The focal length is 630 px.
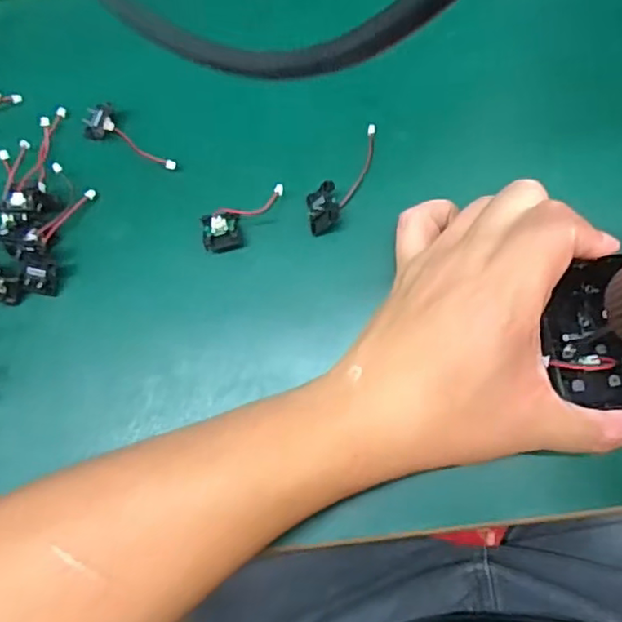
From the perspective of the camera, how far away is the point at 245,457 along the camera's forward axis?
0.899 ft

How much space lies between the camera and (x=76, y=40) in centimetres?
37.1

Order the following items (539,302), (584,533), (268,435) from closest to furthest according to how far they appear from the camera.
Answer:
(539,302) → (268,435) → (584,533)

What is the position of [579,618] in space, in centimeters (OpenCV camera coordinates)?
(16.7, 19.1, 39.0)

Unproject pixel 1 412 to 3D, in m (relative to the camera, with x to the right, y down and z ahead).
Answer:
(-0.176, 0.058, 0.357)

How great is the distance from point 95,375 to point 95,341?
0.061 feet

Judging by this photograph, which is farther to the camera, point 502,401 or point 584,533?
point 584,533

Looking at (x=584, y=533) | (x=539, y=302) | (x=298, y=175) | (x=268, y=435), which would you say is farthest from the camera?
(x=584, y=533)

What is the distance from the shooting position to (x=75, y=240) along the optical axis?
36.5 centimetres

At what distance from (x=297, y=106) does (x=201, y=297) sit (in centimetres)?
11.7

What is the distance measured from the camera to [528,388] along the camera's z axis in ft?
0.856

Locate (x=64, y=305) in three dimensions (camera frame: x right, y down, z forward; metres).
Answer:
(-0.141, -0.003, 0.359)

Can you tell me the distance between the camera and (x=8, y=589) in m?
0.256

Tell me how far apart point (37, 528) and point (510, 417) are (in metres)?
0.205

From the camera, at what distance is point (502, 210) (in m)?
0.275

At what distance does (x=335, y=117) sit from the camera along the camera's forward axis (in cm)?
34.2

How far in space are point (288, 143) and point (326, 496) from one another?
7.34 inches

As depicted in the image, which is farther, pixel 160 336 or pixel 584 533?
pixel 584 533

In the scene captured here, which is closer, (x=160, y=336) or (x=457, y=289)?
(x=457, y=289)

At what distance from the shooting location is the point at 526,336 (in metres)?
0.256

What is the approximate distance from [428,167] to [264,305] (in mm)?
122

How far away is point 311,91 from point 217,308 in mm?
128

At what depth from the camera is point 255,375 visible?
335mm
